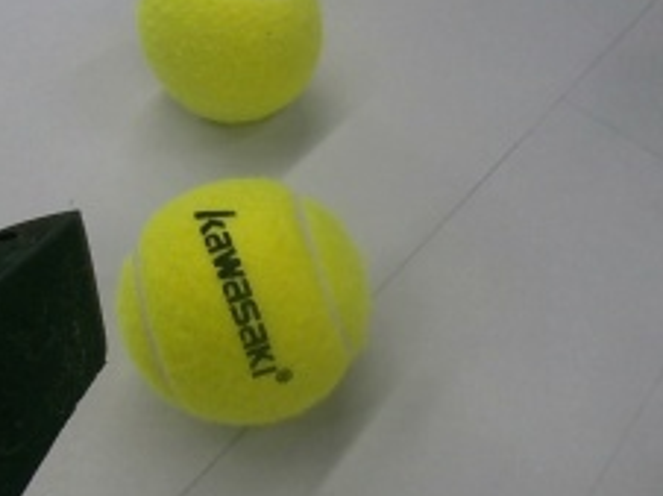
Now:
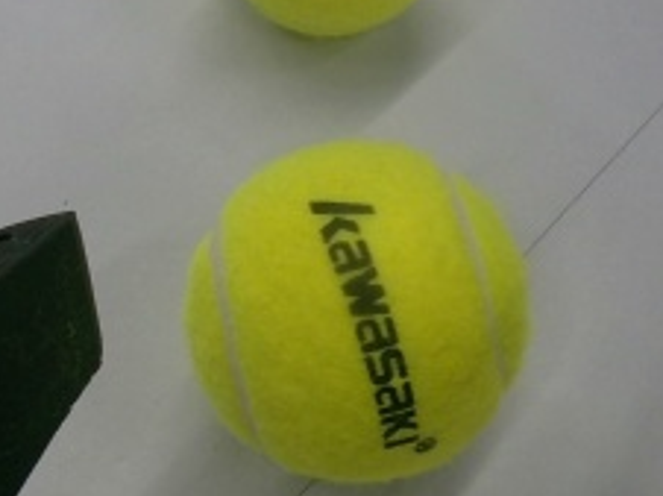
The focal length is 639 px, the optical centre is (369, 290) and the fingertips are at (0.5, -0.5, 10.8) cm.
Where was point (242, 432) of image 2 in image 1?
[157, 383]
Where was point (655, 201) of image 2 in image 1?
[502, 227]
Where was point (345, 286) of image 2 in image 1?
[215, 260]
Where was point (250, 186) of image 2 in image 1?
[159, 210]
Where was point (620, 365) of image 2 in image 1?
[472, 349]
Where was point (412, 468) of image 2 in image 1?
[285, 405]
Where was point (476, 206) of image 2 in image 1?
[316, 214]
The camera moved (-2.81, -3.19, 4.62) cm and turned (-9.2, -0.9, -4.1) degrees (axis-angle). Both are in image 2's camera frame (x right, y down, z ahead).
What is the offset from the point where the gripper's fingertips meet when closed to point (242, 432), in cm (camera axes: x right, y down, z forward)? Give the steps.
In image 1: (157, 383)
Lens distortion: small
Corrected for the turn = (157, 383) rotated by (9.2, 0.9, 4.1) degrees = (167, 265)
Parallax in y = 265 − 432 = -167 px
Pixels from centre = 265 − 290 = -25 px
Depth = (focal length × move down − pixels from centre × move ahead) / parallax = (639 × (-3.19) − (-25) × 4.62) / (-167) = (-2038.41 − (-115.5)) / (-167) = -1922.91 / (-167) = 11.5 cm
Right of the camera = (x − centre x) × depth / focal length = (242 − 369) × 11.5 / 639 = -2.3 cm
Down from the camera = (y − centre y) × depth / focal length = (432 − 290) × 11.5 / 639 = 2.6 cm
Offset = (right, down, depth) − fingertips = (-2.3, 2.6, 11.5) − (0.5, -0.5, 10.8) = (-2.8, 3.1, 0.7) cm
Is that point where the fingertips would close? no
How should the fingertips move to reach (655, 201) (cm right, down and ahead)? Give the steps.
In image 1: (502, 227)
Lens distortion: small
Corrected for the turn = (502, 227) rotated by (9.2, 0.9, 4.1) degrees = (524, 131)
Parallax in x = 524 − 655 = -131 px
Pixels from centre = 524 − 369 = 155 px
Depth = (focal length × move right − pixels from centre × move ahead) / parallax = (639 × (-2.81) − 155 × 4.62) / (-131) = (-1795.59 − 716.1) / (-131) = -2511.69 / (-131) = 19.2 cm
Right of the camera = (x − centre x) × depth / focal length = (655 − 369) × 19.2 / 639 = 8.6 cm
Down from the camera = (y − centre y) × depth / focal length = (201 − 290) × 19.2 / 639 = -2.7 cm
Offset = (right, down, depth) − fingertips = (8.6, -2.7, 19.2) − (0.5, -0.5, 10.8) = (8.1, -2.2, 8.4) cm
Is that point where the fingertips would close? no
